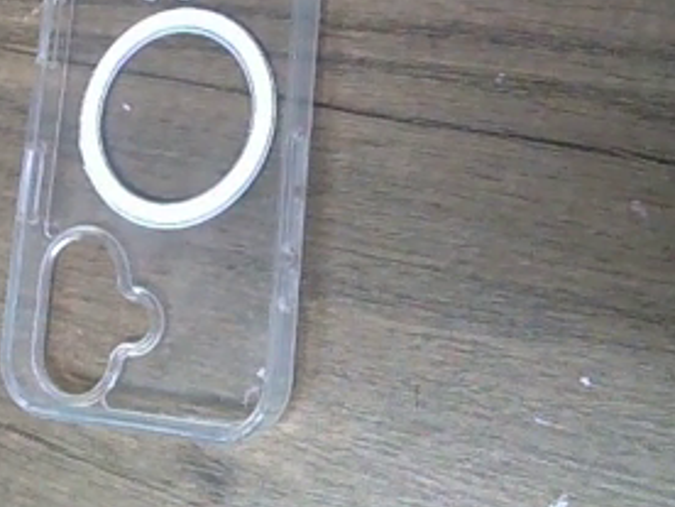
how far pixel (365, 442) from pixel (37, 229)
In centimeters, please. Format: JSON Answer: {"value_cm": 10.4}
Has pixel (174, 349) got more than 20 centimeters of space between it and the camera? Format: JSON Answer: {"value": true}
Please report the distance between the lens and pixel (475, 398). In centimeters, please. Format: JSON Answer: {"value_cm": 20.9}
How far apart are pixel (216, 454) and pixel (316, 498) in real space, point to point? In centimeters, please. Format: JSON Answer: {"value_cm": 2.7}
